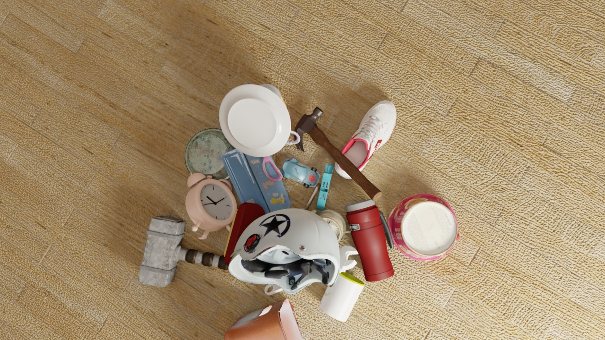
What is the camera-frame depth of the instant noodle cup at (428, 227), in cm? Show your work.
Edge pixels: (388, 226), (457, 226)
Physical size parallel to the image plane ≈ 17.6 cm
Apparent size = 457 − 388 = 69 px
Focal length ≈ 430 px
Distance from the camera = focal length × physical size / apparent size = 430 × 17.6 / 69 = 109.7 cm
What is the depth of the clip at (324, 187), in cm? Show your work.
Edge pixels: (330, 164), (319, 210)
Physical size parallel to the image plane ≈ 12.6 cm
Apparent size = √((330 − 319)² + (210 − 164)²) = 47 px
Distance from the camera = focal length × physical size / apparent size = 430 × 12.6 / 47 = 115.3 cm
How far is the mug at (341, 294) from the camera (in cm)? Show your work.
Edge pixels: (351, 274), (330, 316)
Physical size parallel to the image plane ≈ 12.1 cm
Apparent size = √((351 − 330)² + (316 − 274)²) = 47 px
Distance from the camera = focal length × physical size / apparent size = 430 × 12.1 / 47 = 110.7 cm
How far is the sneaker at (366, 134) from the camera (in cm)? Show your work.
Edge pixels: (392, 102), (344, 177)
Physical size parallel to the image plane ≈ 23.0 cm
Apparent size = √((392 − 344)² + (177 − 102)²) = 89 px
Distance from the camera = focal length × physical size / apparent size = 430 × 23.0 / 89 = 111.1 cm
